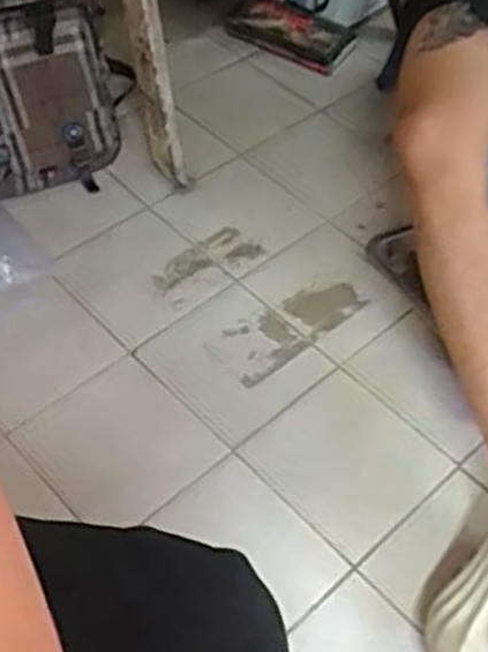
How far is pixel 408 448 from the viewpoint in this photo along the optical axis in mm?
1050

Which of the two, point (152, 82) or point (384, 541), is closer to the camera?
point (384, 541)

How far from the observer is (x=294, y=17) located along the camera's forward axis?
1.374 meters

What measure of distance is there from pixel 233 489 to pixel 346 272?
363 mm

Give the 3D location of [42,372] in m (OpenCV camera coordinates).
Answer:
(-0.260, 0.059, 1.078)

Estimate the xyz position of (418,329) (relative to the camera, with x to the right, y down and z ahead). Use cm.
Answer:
(23.2, 0.4, 113.1)

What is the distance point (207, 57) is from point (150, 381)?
68.3cm

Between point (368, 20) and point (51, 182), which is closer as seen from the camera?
point (51, 182)

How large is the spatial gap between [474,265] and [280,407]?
12.04 inches

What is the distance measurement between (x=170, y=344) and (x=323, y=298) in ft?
0.737

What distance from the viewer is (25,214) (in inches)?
45.50

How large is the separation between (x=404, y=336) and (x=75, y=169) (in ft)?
1.688

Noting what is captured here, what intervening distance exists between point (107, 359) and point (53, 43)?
0.424 m

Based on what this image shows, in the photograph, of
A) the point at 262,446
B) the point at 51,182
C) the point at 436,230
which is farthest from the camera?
the point at 51,182

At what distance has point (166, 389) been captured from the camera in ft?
3.505

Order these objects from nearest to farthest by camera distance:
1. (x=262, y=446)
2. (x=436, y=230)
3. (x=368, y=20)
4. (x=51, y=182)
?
1. (x=436, y=230)
2. (x=262, y=446)
3. (x=51, y=182)
4. (x=368, y=20)

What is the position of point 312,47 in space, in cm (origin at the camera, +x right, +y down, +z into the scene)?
(11.1, -45.3, 136.8)

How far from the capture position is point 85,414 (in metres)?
1.063

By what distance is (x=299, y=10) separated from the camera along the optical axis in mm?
1388

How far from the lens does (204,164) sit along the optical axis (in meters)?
1.300

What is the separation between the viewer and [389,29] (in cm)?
130.8

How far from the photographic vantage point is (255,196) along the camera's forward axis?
127.7 cm

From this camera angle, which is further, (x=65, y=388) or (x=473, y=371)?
(x=65, y=388)
